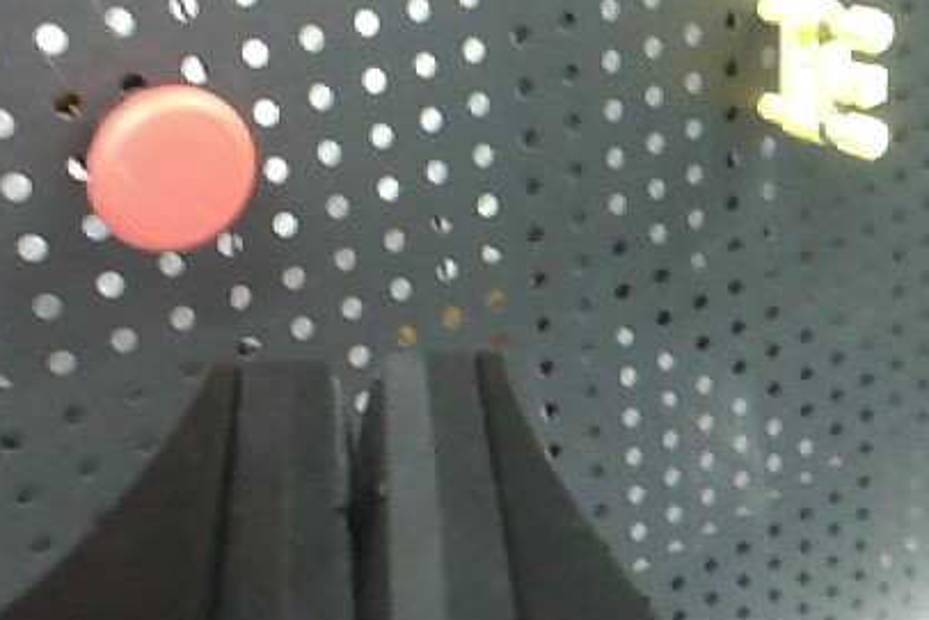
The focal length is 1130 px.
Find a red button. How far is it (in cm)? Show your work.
Pixel: (175, 156)
Opposite edges: (88, 168), (257, 168)
Size in the image = 257 − 88 = 169 px
Physical size ≈ 3.9 cm
Depth = focal length × physical size ÷ size in the image = 1130 × 3.9 ÷ 169 = 26.1 cm
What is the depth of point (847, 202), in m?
0.402
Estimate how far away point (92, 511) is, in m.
0.292
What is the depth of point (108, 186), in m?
0.250
